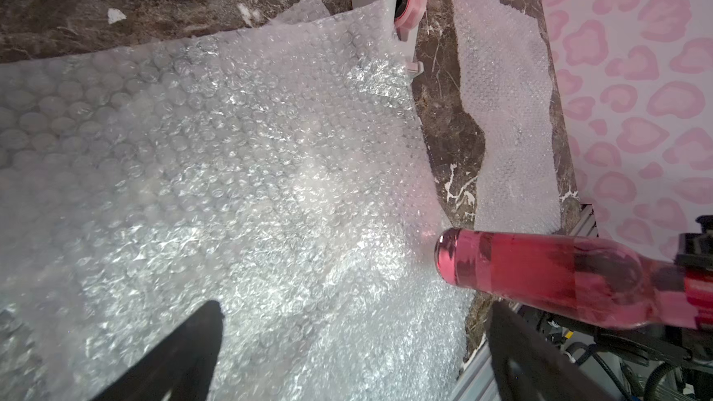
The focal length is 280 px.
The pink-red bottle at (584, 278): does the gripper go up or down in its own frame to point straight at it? down
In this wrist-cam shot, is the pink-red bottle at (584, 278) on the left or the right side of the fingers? right
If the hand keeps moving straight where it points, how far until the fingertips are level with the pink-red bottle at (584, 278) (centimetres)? 6
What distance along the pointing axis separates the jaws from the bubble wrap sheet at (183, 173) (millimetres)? 103
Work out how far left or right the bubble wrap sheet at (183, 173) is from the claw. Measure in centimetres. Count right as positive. -12
